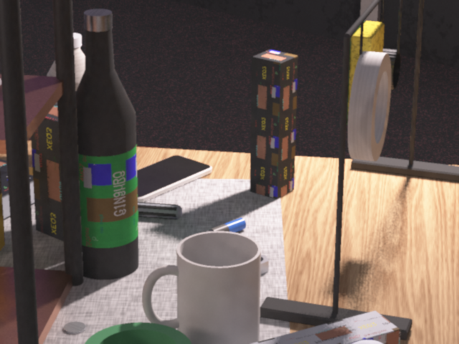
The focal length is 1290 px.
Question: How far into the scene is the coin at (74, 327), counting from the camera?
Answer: ~1.36 m.

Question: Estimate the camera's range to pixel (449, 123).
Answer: ~4.35 m.

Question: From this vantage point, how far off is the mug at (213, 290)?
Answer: ~1.27 m.

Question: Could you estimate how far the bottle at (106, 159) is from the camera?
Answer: ~1.41 m.

